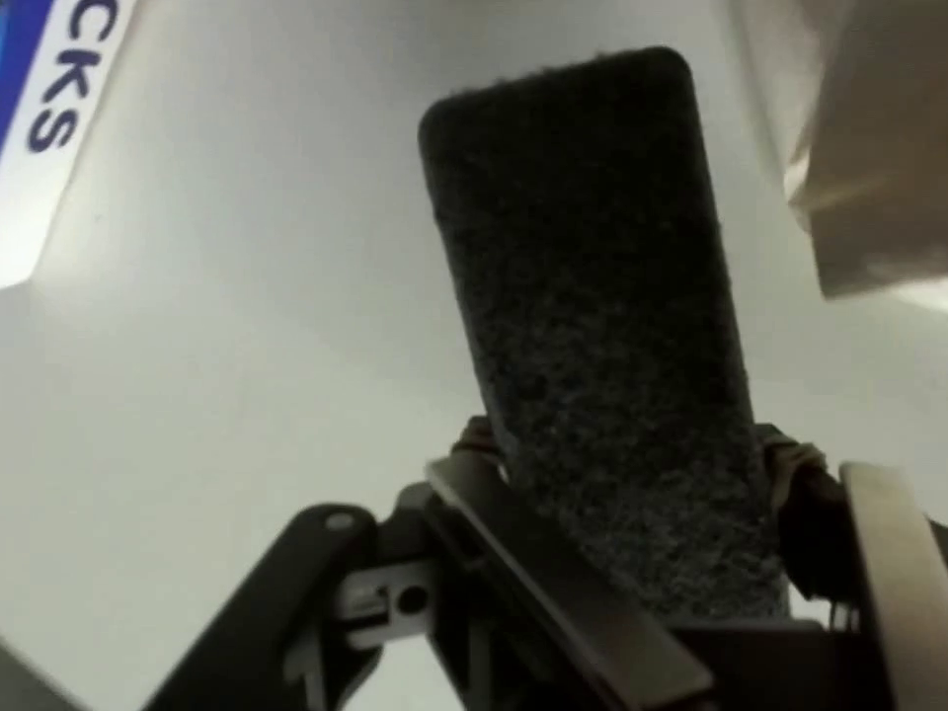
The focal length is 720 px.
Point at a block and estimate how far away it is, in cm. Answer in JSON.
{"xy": [592, 296], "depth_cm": 13.3}
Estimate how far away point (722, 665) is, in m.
0.087
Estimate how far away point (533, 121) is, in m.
0.127
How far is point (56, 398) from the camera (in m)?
0.270
